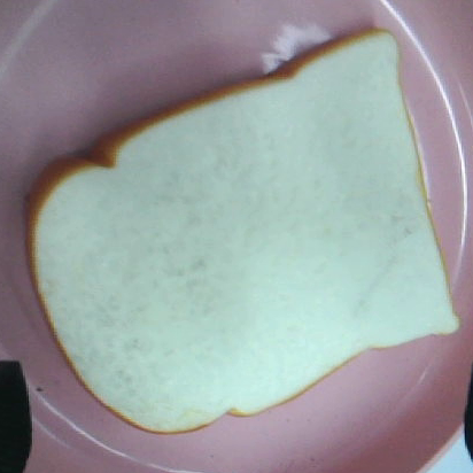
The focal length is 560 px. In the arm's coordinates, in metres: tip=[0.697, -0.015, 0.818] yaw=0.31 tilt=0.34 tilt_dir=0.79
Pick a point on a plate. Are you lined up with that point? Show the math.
Plate: at (18, 82)
Going straight down, the gripper lands at: (189, 315)
Error right in the image ≈ -0.045 m
Error up in the image ≈ 0.068 m
Image right, in the arm's axes = (cos(yaw), sin(yaw)) = (cos(0.31), sin(0.31)) = (0.952, 0.305)
Image up, in the arm's axes = (-sin(yaw), cos(yaw)) = (-0.305, 0.952)
Move = error right · image right + error up · image up = -0.045 · (0.952, 0.305) + 0.068 · (-0.305, 0.952) = (-0.064, 0.051) m
Target = tip + move = (0.697, -0.015) + (-0.064, 0.051) = (0.633, 0.036) m
Length of the move = √((-0.064)² + 0.051²) = 0.082 m
Lined up (within 0.02 m)? 0.082 ≥ 0.02, so no
